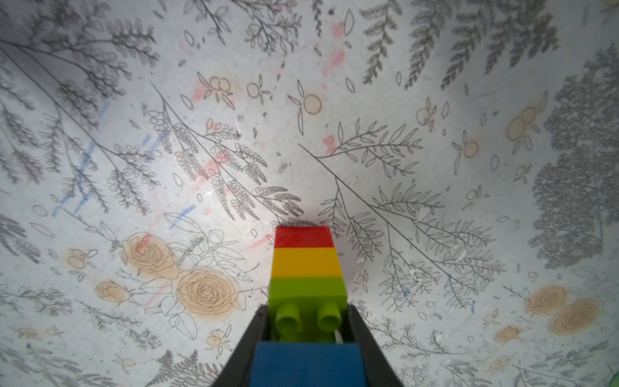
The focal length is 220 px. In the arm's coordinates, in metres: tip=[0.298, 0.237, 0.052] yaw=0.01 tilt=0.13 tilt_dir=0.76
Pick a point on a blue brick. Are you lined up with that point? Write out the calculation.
Blue brick: at (307, 364)
Spot straight below the gripper: (307, 316)
Gap right in the picture ~ -0.003 m
Gap up in the picture ~ 0.015 m (as if seen from straight overhead; perspective puts the point's pixel below the landing spot)
Picture right, in the arm's axes = (cos(yaw), sin(yaw)) = (cos(0.01), sin(0.01)) = (1.000, 0.010)
Picture up, in the arm's axes = (-sin(yaw), cos(yaw)) = (-0.010, 1.000)
Move = gap right * picture right + gap up * picture up = -0.003 * (1.000, 0.010) + 0.015 * (-0.010, 1.000) = (-0.003, 0.015) m
Target = tip + move = (0.298, 0.237) + (-0.003, 0.015) = (0.295, 0.252) m
Length of the move = sqrt((-0.003)**2 + 0.015**2) = 0.015 m
Lined up (within 0.02 m)? 0.015 < 0.02, so yes
